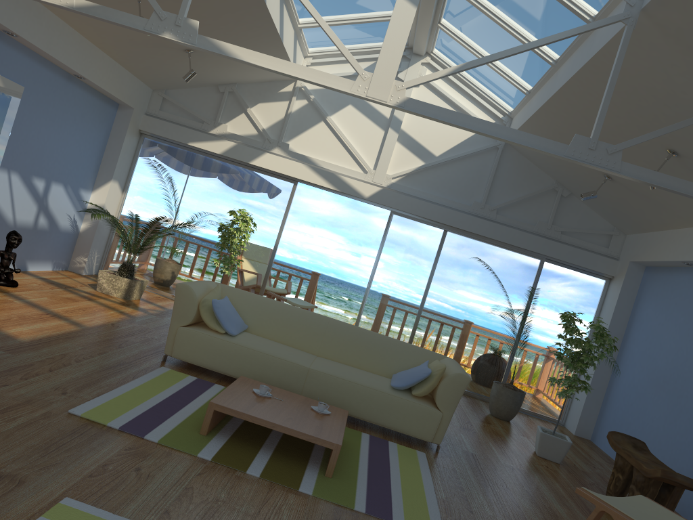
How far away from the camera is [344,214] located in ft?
47.2

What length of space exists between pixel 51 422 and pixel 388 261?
5213 millimetres

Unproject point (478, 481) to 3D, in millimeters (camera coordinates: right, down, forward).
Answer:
(932, 1569, 4250)

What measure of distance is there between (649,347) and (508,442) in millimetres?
2052

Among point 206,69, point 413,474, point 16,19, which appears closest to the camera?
point 413,474

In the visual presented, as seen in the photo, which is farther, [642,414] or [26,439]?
[642,414]

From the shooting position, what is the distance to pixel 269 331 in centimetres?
531

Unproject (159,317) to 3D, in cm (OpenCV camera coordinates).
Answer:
(-201, 62, 644)

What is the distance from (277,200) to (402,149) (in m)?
1.77

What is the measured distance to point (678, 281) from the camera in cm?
635

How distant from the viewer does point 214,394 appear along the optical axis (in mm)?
4306

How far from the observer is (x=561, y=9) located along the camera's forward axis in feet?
16.1

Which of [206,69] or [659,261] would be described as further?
[206,69]

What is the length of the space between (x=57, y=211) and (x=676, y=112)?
6336 mm

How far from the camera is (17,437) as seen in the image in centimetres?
275

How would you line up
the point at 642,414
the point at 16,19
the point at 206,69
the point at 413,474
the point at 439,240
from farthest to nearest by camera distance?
the point at 439,240 → the point at 206,69 → the point at 642,414 → the point at 16,19 → the point at 413,474

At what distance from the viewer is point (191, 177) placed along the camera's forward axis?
7.96 meters

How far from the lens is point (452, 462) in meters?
4.51

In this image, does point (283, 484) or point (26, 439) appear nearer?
point (26, 439)

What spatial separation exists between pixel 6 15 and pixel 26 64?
30.5 inches

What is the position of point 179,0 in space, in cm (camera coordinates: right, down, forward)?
(-150, -233, 540)

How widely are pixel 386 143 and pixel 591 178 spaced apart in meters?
2.51

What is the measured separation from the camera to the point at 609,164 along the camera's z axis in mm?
3724
